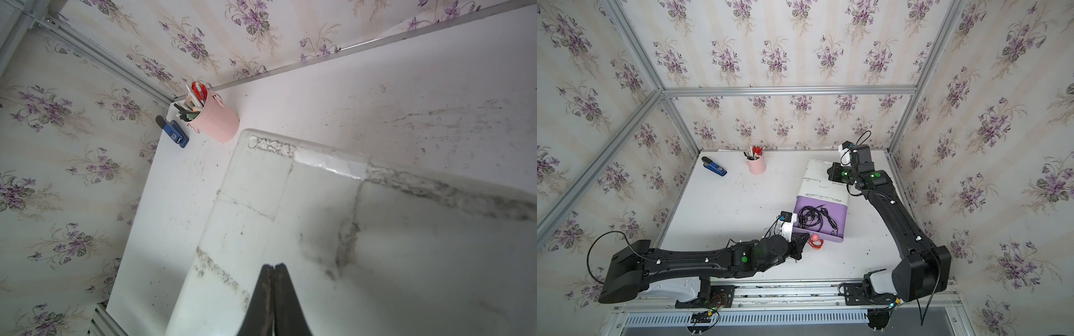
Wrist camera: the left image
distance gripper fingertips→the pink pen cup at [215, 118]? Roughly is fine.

421mm.

